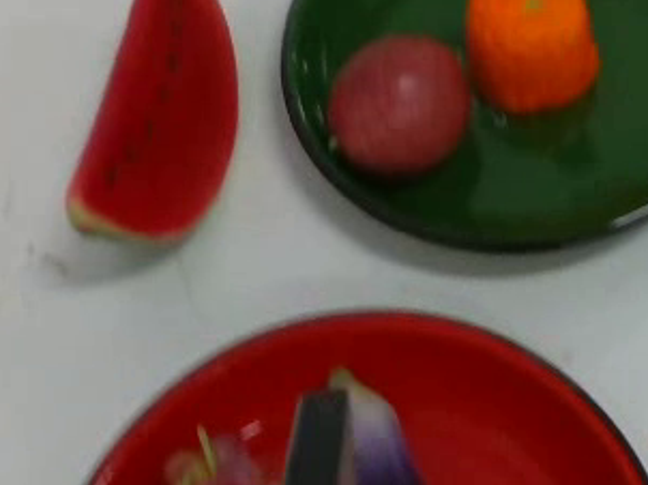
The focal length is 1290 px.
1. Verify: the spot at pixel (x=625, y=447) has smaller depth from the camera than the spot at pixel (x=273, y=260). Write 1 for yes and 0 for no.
1
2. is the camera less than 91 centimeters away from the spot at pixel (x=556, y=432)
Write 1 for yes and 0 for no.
1
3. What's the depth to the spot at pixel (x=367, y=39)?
about 64.5 centimeters
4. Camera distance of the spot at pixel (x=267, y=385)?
about 55.1 centimeters
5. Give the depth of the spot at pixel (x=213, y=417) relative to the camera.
about 54.8 centimeters
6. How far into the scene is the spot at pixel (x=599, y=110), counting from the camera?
about 60.6 centimeters
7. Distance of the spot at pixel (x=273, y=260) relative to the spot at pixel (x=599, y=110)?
about 16.9 centimeters
